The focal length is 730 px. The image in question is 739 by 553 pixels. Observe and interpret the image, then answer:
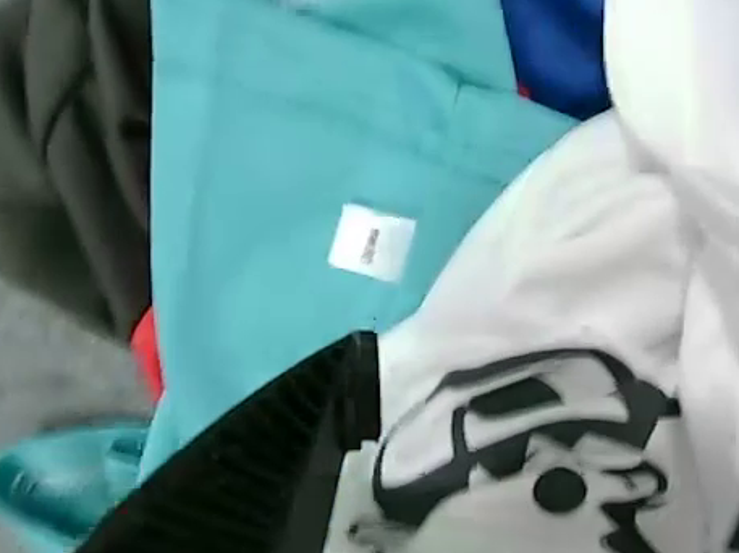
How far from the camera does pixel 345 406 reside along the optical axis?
0.389 feet

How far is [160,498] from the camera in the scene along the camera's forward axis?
0.091 metres

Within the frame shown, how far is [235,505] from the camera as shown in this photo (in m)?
0.091

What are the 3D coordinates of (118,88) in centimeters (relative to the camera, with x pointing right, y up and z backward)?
(-6.3, 4.7, -18.6)

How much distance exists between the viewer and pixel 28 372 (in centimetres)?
21.4

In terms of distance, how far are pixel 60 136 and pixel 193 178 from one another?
0.041 metres

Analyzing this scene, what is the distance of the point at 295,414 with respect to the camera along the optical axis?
0.109 meters

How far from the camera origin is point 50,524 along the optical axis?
8.69 inches

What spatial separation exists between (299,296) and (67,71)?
8.3 cm

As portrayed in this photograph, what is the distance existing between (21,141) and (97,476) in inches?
3.77

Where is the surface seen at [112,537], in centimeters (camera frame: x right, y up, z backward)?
(-2.8, -2.9, -8.5)

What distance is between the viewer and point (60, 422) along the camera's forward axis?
0.714ft

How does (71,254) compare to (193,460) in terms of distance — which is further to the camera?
(71,254)

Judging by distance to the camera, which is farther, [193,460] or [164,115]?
[164,115]

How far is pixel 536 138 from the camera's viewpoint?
0.165 metres

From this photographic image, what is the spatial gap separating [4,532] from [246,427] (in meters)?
0.157

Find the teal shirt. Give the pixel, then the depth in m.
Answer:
[314,130], 0.172 m
